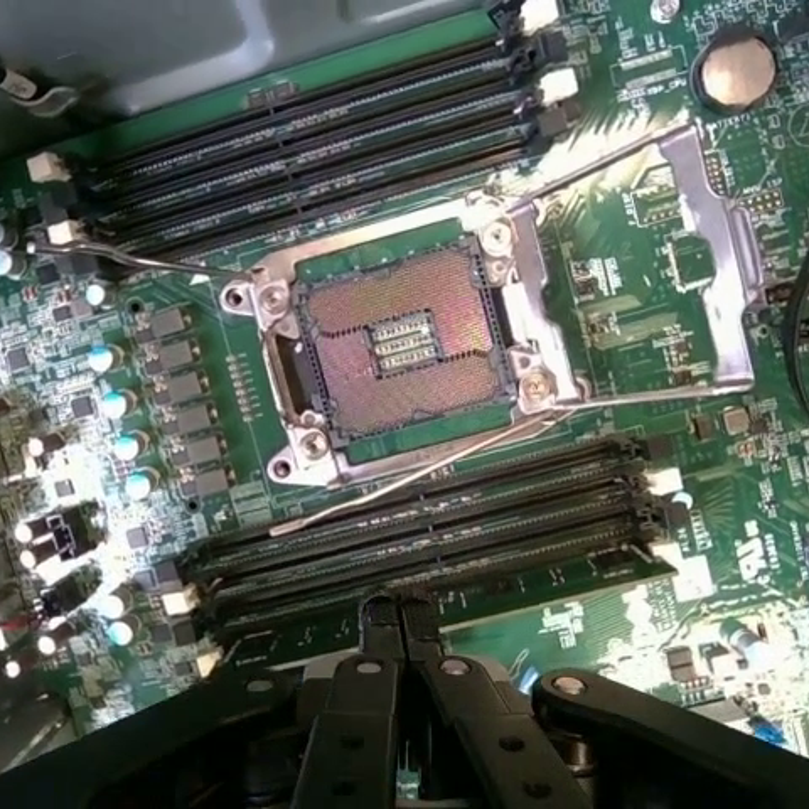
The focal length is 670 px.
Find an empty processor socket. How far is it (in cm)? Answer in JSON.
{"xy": [401, 346], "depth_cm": 20.5}
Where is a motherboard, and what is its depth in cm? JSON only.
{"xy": [621, 322], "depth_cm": 20.1}
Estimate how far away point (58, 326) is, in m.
0.21
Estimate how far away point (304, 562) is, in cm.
21.2
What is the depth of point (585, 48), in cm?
19.5
